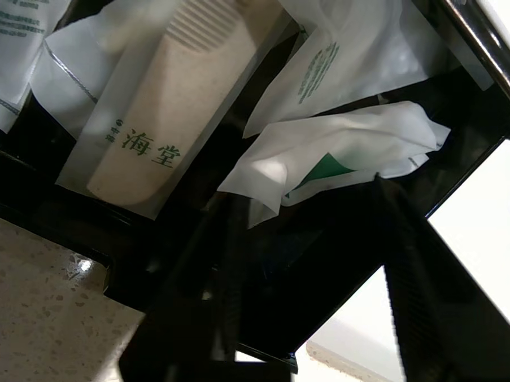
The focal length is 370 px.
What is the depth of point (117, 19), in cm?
11.7
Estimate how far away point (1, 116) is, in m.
0.125
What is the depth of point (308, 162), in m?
0.132
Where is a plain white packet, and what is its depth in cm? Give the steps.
Pixel: (375, 140)
Edges: (319, 116), (342, 185)
Apparent size = sqrt((342 - 319)^2 + (185 - 116)^2) = 73 px
Actual size: about 2.8 cm
Distance from the camera = focal length * actual size / apparent size = 370 * 2.8 / 73 = 14.2 cm
